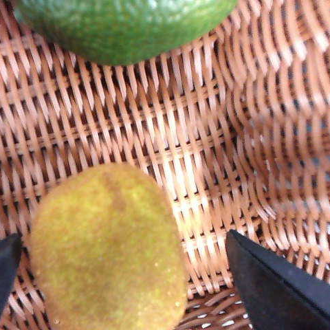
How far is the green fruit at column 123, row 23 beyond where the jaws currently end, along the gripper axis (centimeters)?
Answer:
~0.8 cm
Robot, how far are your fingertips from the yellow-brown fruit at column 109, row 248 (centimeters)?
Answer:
~2.5 cm
